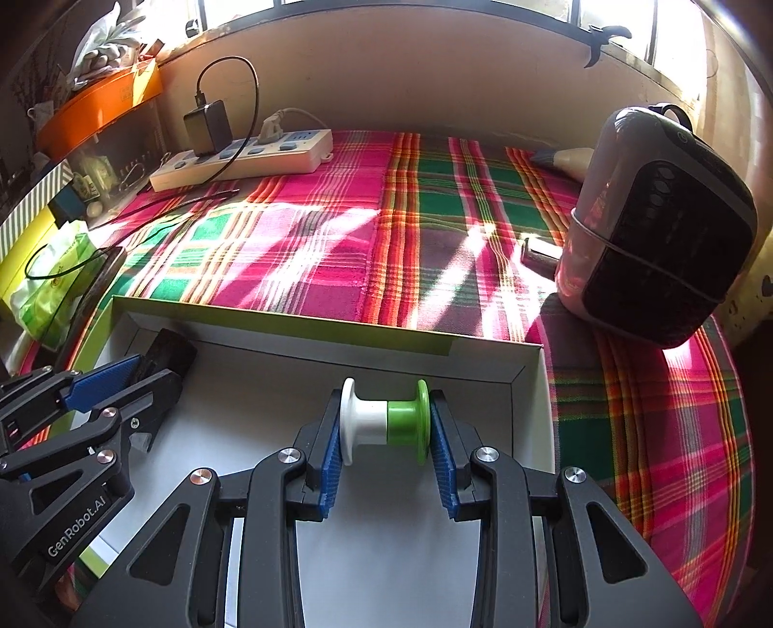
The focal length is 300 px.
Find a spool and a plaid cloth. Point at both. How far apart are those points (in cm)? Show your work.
Spool: at (366, 421), depth ~ 10.2 cm
Plaid cloth: at (409, 230), depth ~ 20.3 cm
Gap in the image plane ~ 10.4 cm
Depth gap = 20.3 - 10.2 = 10.1 cm
Distance = sqrt(gap in the image plane**2 + depth gap**2) = sqrt(10.4**2 + 10.1**2) = 14.5 cm
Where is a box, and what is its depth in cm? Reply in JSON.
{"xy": [387, 559], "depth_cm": 9.1}
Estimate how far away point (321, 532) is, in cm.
9.8
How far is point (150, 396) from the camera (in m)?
0.10
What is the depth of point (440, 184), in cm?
24.8
